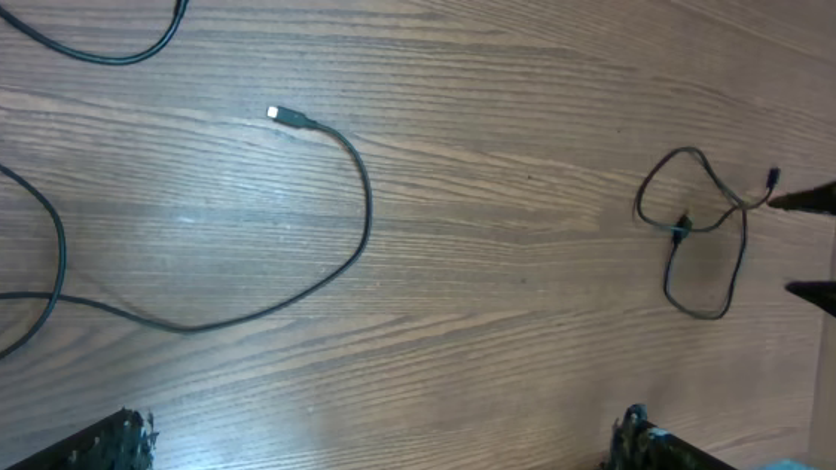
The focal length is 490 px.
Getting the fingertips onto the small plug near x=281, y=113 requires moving nine centimetres left, one centimetre up and thirty-four centimetres forward.
